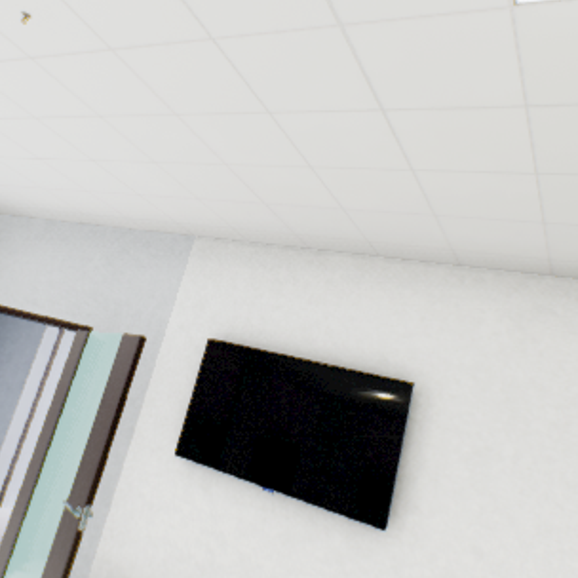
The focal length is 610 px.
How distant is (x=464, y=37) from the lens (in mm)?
1845

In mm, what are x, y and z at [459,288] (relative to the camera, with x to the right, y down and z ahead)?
(1006, -32, 3851)

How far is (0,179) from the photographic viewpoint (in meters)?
4.59

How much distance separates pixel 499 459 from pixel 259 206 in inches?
75.4

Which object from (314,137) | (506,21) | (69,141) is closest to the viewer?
(506,21)

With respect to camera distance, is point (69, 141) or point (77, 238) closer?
point (69, 141)

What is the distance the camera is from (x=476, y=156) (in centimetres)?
254

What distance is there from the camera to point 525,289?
3.71 metres

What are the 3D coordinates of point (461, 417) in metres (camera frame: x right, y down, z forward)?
(0.94, 0.69, 3.63)

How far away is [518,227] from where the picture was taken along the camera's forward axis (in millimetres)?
3121

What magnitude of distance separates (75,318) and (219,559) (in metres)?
2.23

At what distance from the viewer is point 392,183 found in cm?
297

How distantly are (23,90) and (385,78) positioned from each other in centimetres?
188

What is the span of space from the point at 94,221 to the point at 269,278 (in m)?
1.79

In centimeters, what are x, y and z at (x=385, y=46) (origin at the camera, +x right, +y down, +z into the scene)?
(31, -80, 197)

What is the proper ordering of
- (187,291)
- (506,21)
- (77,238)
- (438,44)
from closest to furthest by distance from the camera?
(506,21)
(438,44)
(187,291)
(77,238)

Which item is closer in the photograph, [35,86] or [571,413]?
[35,86]

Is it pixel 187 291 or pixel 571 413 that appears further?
pixel 187 291

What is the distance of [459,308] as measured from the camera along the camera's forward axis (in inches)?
150

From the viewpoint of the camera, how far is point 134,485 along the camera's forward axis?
4.29 meters

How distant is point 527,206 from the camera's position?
2871mm

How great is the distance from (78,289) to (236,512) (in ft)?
7.54

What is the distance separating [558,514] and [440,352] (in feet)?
3.18
